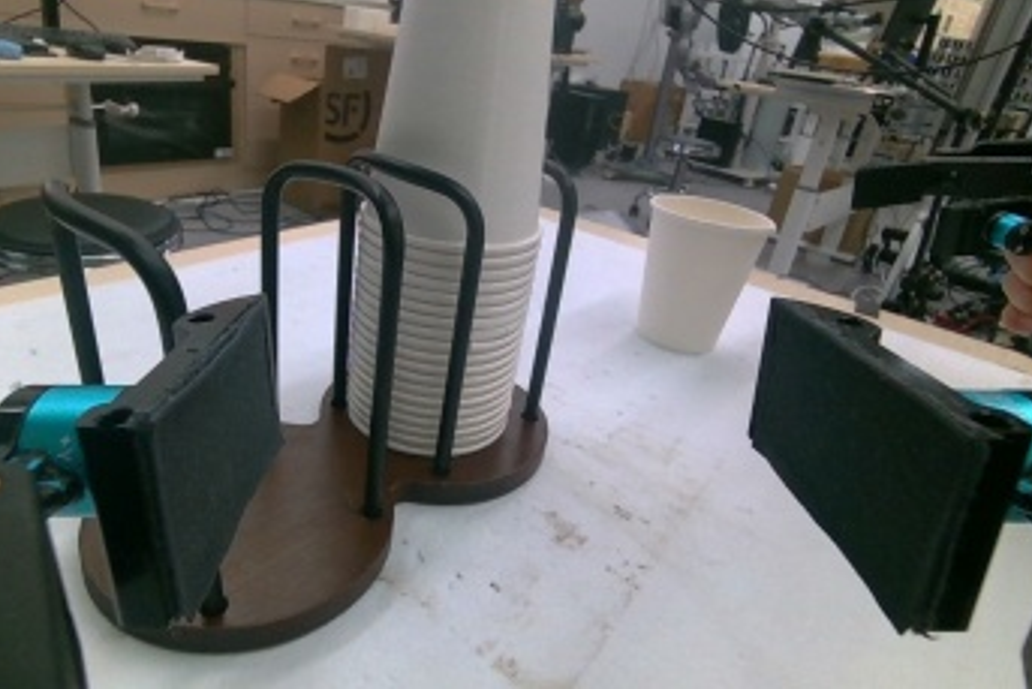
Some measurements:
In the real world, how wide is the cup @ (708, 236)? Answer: 6.1 centimeters
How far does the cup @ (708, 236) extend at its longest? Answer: 10.9 centimeters
